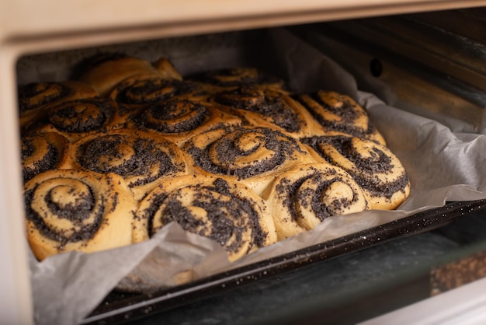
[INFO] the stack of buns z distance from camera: 62.1 cm
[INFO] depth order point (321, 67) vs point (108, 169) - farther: Point (321, 67)
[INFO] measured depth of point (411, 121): 70.0 cm
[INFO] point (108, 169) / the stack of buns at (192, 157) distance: 6.9 cm
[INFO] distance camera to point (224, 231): 55.5 cm
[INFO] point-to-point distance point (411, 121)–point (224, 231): 23.0 cm
